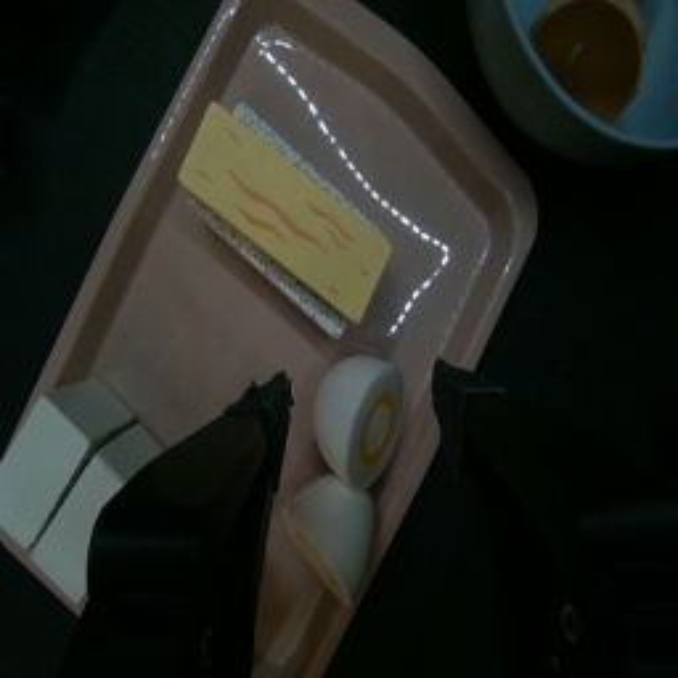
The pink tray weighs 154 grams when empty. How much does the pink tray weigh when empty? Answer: It weighs 154 grams when empty.
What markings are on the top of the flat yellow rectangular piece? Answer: It has wavy orange-red streaks on it.
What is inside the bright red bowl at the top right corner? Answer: The bowl is light blue rather than red, and it has something brown or orange in it.
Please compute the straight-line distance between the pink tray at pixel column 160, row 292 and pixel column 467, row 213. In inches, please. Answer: 5.1 inches
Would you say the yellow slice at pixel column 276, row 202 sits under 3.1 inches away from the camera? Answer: no
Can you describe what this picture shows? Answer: In a dim scene, a gripper's dark jaws reach over a pink tray holding toy-like egg halves, white blocks and a yellow slab on a speckled base, with part of a light blue bowl in a corner.
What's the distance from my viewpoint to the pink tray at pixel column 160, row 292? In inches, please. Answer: 6.7 inches
